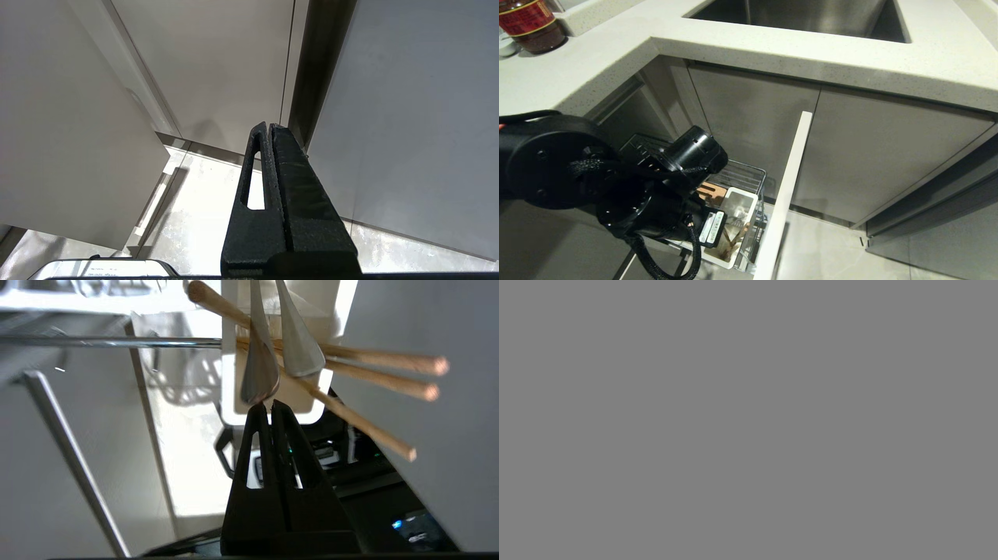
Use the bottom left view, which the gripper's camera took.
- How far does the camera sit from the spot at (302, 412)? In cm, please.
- Maybe 20.9 cm.
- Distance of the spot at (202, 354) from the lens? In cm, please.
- Its depth is about 78.4 cm.
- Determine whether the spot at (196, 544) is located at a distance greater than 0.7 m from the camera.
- No
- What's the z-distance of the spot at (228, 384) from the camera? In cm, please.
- The spot at (228, 384) sits about 18.3 cm away.
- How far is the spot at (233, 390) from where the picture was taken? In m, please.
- It's 0.184 m away.
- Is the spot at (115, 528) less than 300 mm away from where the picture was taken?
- No
